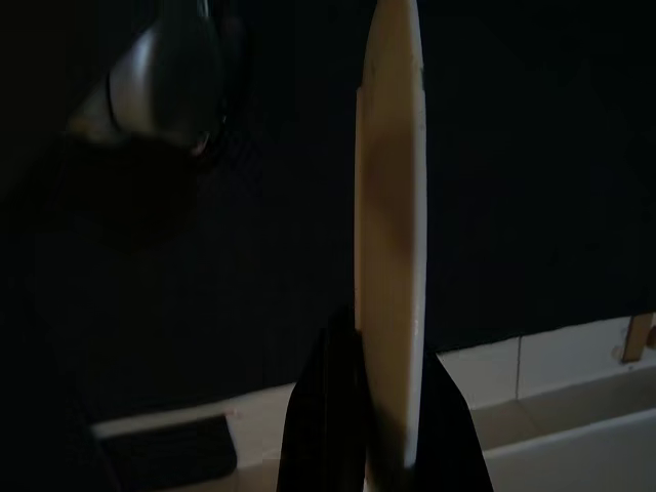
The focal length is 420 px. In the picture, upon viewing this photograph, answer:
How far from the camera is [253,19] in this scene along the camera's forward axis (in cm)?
50.7

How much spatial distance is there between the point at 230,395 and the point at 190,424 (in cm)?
9.4

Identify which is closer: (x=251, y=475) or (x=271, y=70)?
(x=271, y=70)

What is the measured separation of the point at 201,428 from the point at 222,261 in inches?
12.55

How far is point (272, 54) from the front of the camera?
52.3 centimetres

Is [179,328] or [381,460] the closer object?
[381,460]

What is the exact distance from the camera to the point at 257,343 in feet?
2.154

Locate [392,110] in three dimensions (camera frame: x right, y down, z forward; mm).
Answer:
(11, -23, 72)

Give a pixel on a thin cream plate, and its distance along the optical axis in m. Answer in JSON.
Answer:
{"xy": [391, 174], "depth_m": 0.071}

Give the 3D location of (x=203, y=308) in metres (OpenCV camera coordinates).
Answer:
(-0.190, 0.102, 0.626)

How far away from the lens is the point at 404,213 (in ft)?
0.216

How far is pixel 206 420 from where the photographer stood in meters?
0.704

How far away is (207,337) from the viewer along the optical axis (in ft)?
2.112

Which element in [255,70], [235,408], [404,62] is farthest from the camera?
[235,408]

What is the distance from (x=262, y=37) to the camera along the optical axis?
0.515m

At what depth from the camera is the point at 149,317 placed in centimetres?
62.3

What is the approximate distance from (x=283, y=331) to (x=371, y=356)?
593 mm
